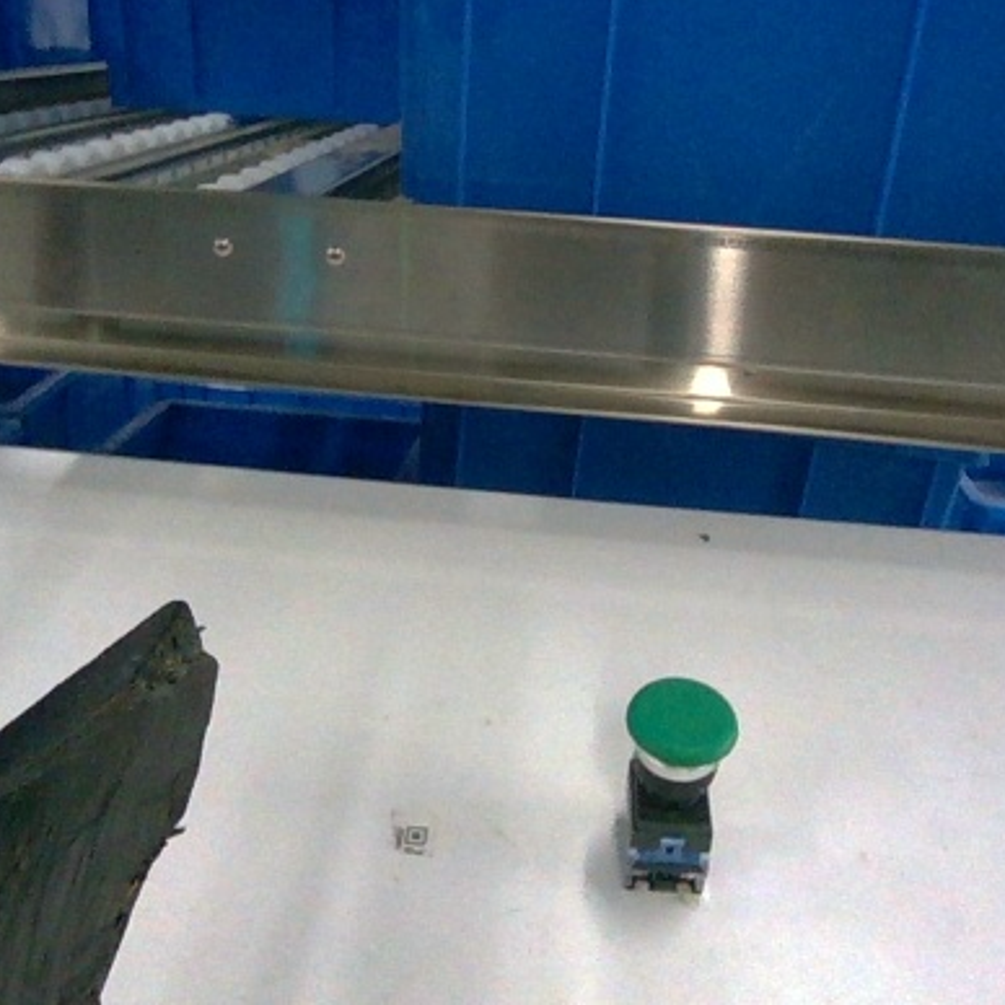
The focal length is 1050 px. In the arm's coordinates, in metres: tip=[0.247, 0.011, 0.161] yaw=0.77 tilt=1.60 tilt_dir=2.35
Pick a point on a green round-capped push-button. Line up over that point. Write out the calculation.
Green round-capped push-button: pixel (677, 778)
Where the gripper would land: below the picture
Gap right in the picture ≈ 0.037 m
Gap up in the picture ≈ 0.173 m
Picture right, in the arm's axes = (cos(yaw), sin(yaw)) = (cos(0.77), sin(0.77)) = (0.718, 0.696)
Picture up, in the arm's axes = (-sin(yaw), cos(yaw)) = (-0.696, 0.718)
Move = gap right × picture right + gap up × picture up = 0.037 × (0.718, 0.696) + 0.173 × (-0.696, 0.718) = (-0.094, 0.150) m
Goal = tip + move = (0.247, 0.011) + (-0.094, 0.150) = (0.153, 0.161) m
Distance to move = √((-0.094)² + 0.150²) = 0.177 m
Lined up already (within 0.02 m)? 0.177 ≥ 0.02, so no
